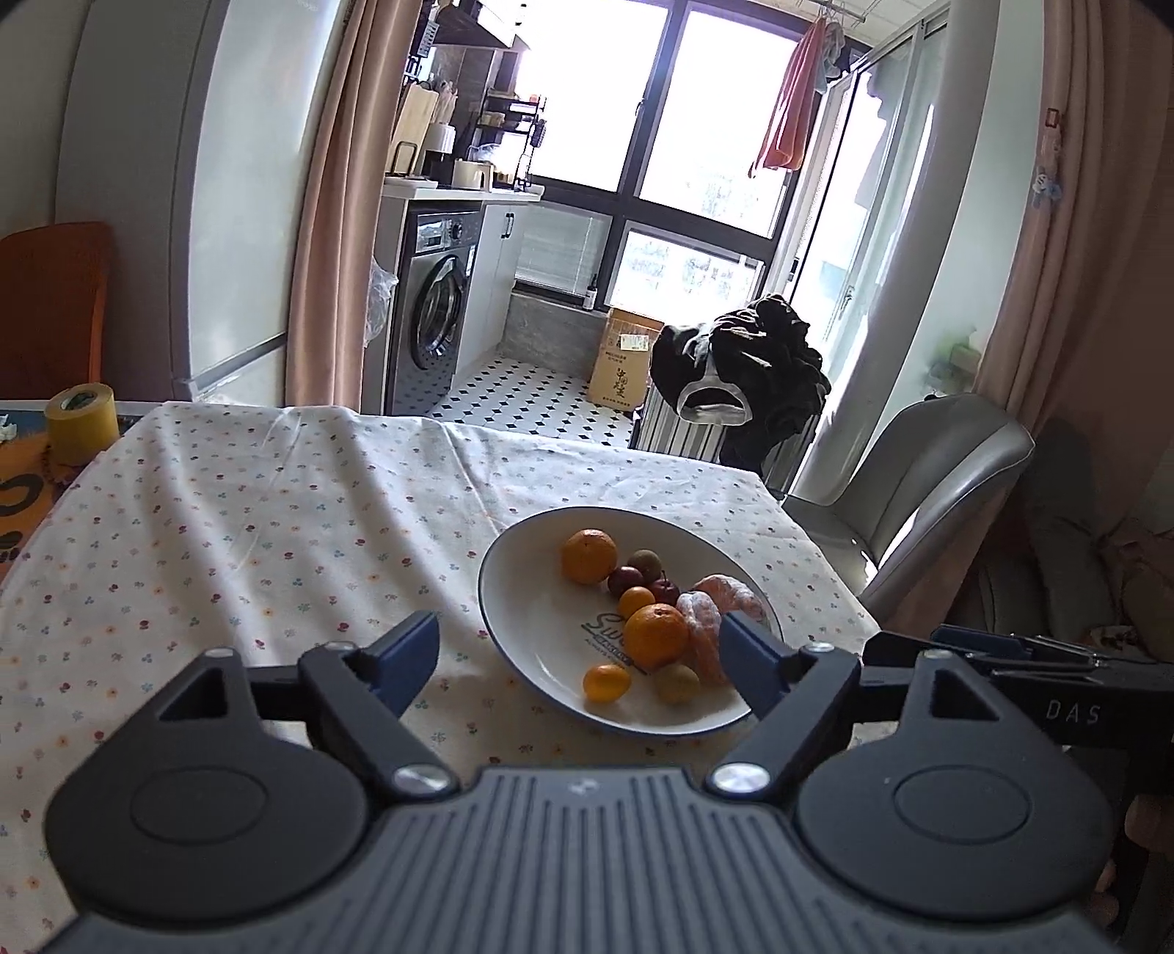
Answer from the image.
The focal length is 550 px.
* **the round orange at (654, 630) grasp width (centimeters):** 4.2
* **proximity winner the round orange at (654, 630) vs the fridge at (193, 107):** round orange
